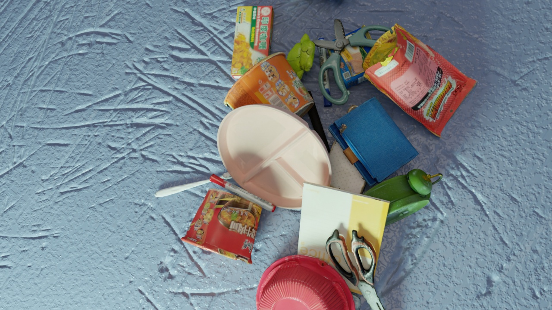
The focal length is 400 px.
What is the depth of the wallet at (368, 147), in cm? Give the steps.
Endpoints: (350, 110), (394, 172)
Actual span ~ 13.4 cm
Span in pixels = sqrt((394 - 350)**2 + (172 - 110)**2) = 76 px
Distance = focal length * actual span / span in pixels = 400 * 13.4 / 76 = 70.5 cm
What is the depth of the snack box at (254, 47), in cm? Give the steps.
Endpoints: (246, 5), (238, 79)
Actual span ~ 15.7 cm
Span in pixels = sqrt((246 - 238)**2 + (79 - 5)**2) = 74 px
Distance = focal length * actual span / span in pixels = 400 * 15.7 / 74 = 84.9 cm
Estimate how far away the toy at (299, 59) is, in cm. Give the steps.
Endpoints: (314, 44), (292, 69)
Actual span ~ 6.6 cm
Span in pixels = sqrt((314 - 292)**2 + (69 - 44)**2) = 33 px
Distance = focal length * actual span / span in pixels = 400 * 6.6 / 33 = 80.0 cm
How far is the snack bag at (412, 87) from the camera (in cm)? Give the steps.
Endpoints: (372, 46), (456, 109)
Actual span ~ 18.8 cm
Span in pixels = sqrt((456 - 372)**2 + (109 - 46)**2) = 105 px
Distance = focal length * actual span / span in pixels = 400 * 18.8 / 105 = 71.6 cm
